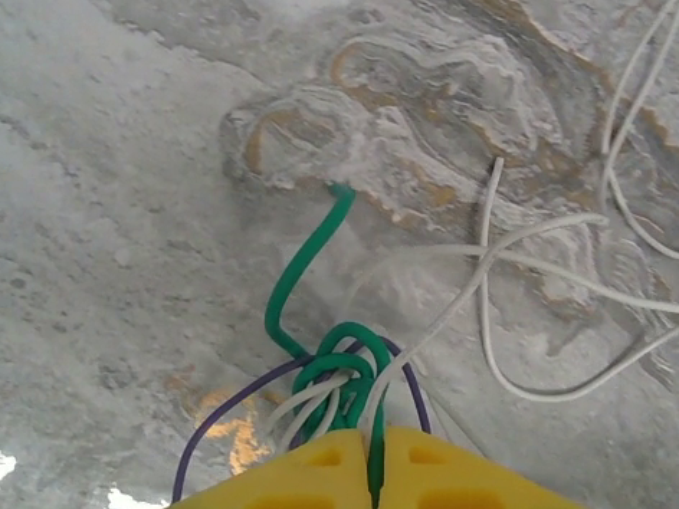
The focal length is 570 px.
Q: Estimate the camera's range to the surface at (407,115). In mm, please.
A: Roughly 131 millimetres from the viewpoint.
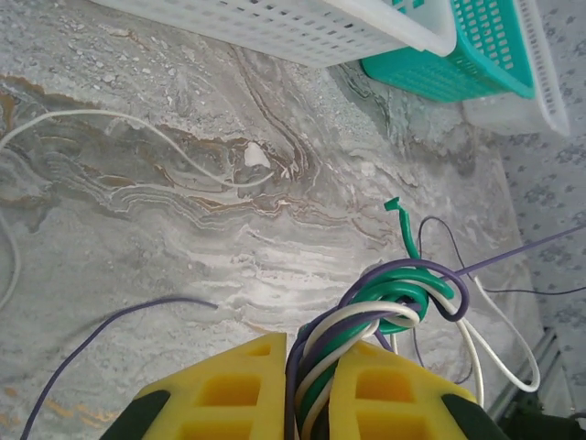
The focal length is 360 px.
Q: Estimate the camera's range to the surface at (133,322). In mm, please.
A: Roughly 170 millimetres from the viewpoint.
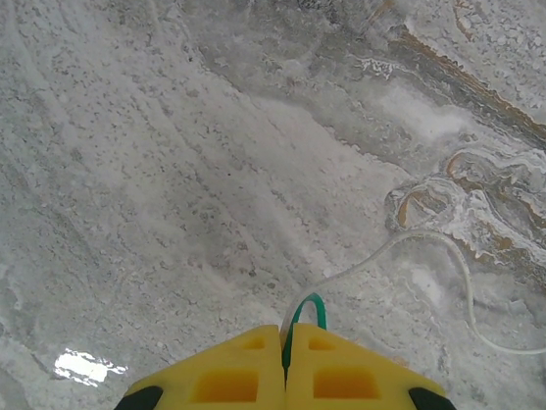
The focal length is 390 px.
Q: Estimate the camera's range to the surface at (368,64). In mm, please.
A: Roughly 140 millimetres from the viewpoint.
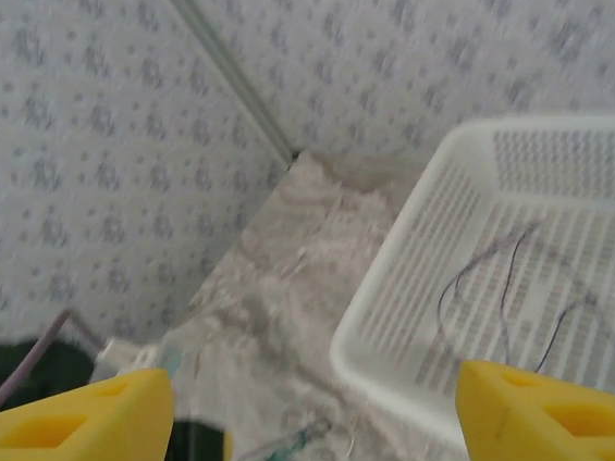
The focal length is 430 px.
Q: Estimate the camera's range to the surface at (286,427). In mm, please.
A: Roughly 498 millimetres from the viewpoint.
